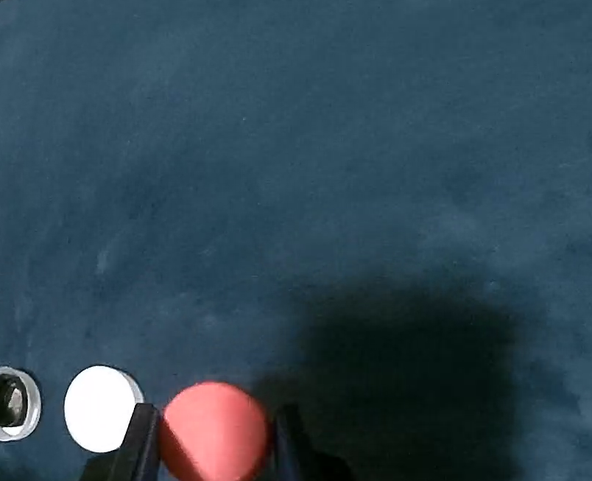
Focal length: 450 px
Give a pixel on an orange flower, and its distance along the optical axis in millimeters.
This image doesn't seem to have an orange flower in it.
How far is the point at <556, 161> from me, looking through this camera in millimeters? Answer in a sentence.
I'd estimate 187mm.
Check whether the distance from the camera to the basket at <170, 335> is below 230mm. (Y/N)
No basket in view, so I can't say.
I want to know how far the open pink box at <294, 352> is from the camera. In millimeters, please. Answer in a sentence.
There isn't an open pink box in this view.
